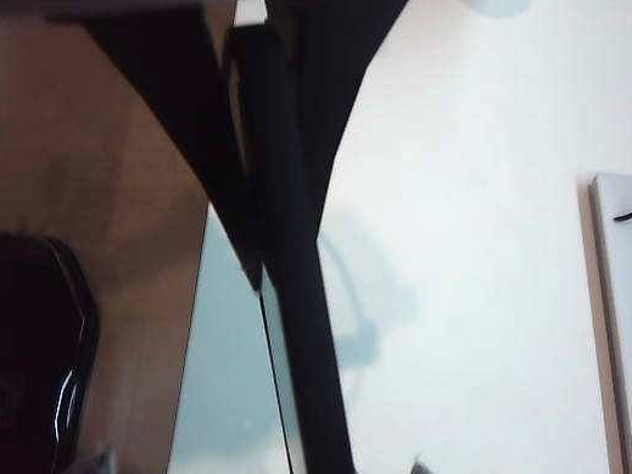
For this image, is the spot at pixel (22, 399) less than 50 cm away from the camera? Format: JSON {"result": false}
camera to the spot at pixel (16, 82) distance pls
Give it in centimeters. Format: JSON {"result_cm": 111.1}
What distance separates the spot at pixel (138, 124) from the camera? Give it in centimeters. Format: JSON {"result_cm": 113.8}
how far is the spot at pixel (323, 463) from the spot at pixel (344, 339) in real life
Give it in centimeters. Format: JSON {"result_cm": 23.0}
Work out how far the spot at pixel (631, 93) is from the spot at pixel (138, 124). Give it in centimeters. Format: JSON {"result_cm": 94.0}
